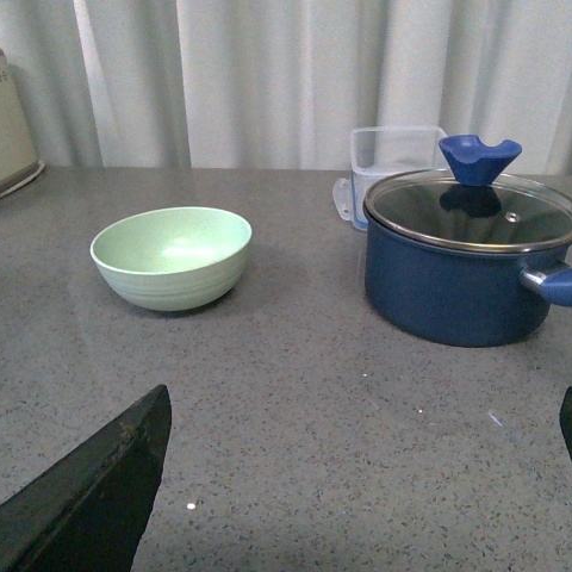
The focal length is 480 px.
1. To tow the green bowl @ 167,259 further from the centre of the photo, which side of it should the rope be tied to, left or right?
Left
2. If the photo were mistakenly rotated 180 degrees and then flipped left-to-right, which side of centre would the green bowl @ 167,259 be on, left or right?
Left
